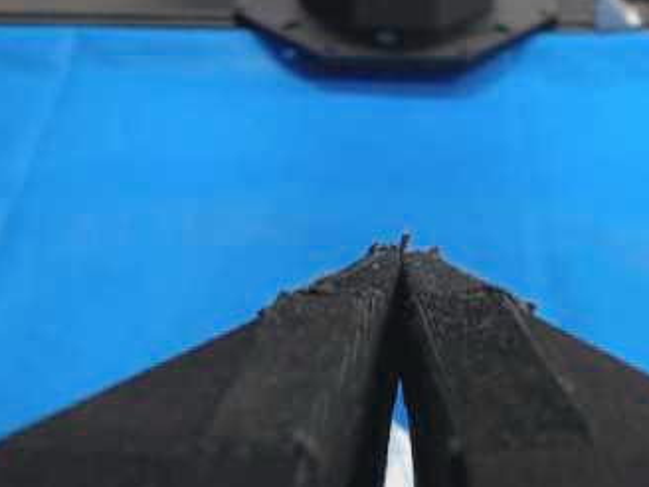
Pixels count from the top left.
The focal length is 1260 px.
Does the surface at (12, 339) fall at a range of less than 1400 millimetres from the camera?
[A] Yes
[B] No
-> A
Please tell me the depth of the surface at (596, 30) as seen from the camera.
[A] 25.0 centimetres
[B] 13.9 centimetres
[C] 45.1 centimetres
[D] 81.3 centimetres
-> D
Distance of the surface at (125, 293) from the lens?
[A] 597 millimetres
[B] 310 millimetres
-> A
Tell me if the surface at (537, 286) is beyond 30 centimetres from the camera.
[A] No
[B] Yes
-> B
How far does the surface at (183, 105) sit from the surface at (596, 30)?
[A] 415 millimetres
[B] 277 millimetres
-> B
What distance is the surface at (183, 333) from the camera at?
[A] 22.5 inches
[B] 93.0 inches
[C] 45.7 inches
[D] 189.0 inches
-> A
